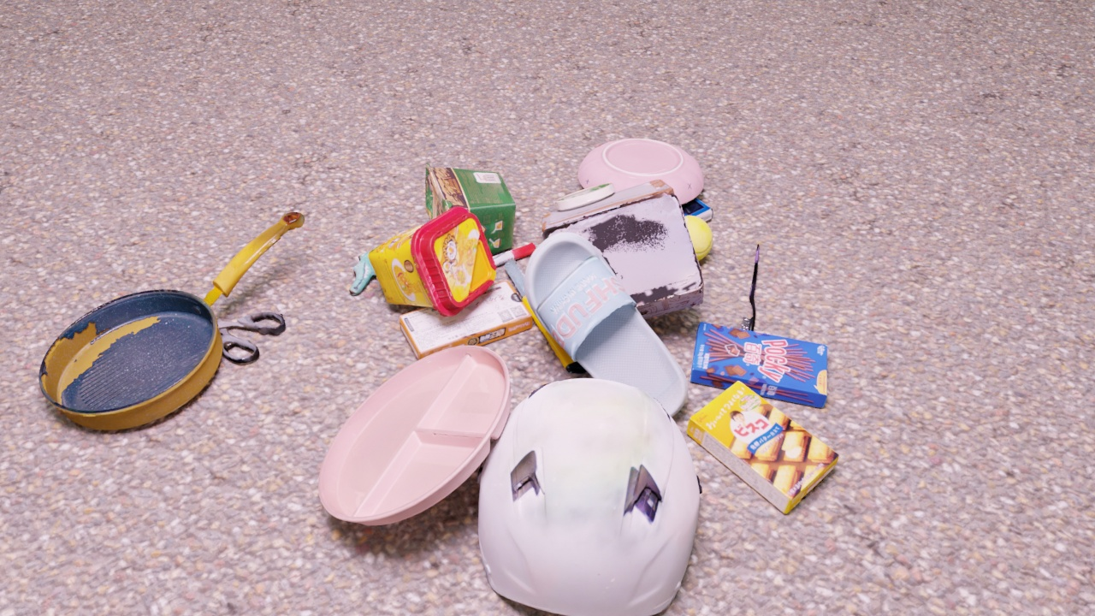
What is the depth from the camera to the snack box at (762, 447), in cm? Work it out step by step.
Edges: (707, 403), (813, 489)
Actual size parallel to the image plane ~ 14.9 cm
Apparent size = sqrt((813 - 707)**2 + (489 - 403)**2) = 136 px
Focal length ~ 780 px
Distance = focal length * actual size / apparent size = 780 * 14.9 / 136 = 85.5 cm
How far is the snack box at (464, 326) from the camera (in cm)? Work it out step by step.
Edges: (406, 341), (522, 303)
Actual size parallel to the image plane ~ 15.4 cm
Apparent size = sqrt((522 - 406)**2 + (341 - 303)**2) = 122 px
Distance = focal length * actual size / apparent size = 780 * 15.4 / 122 = 98.5 cm
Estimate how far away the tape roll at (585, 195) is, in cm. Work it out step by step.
Edges: (555, 205), (614, 188)
Actual size parallel to the image plane ~ 8.6 cm
Apparent size = sqrt((614 - 555)**2 + (205 - 188)**2) = 61 px
Distance = focal length * actual size / apparent size = 780 * 8.6 / 61 = 110.0 cm
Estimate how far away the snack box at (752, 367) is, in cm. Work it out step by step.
Edges: (693, 352), (827, 377)
Actual size parallel to the image plane ~ 16.4 cm
Apparent size = sqrt((827 - 693)**2 + (377 - 352)**2) = 136 px
Distance = focal length * actual size / apparent size = 780 * 16.4 / 136 = 94.1 cm
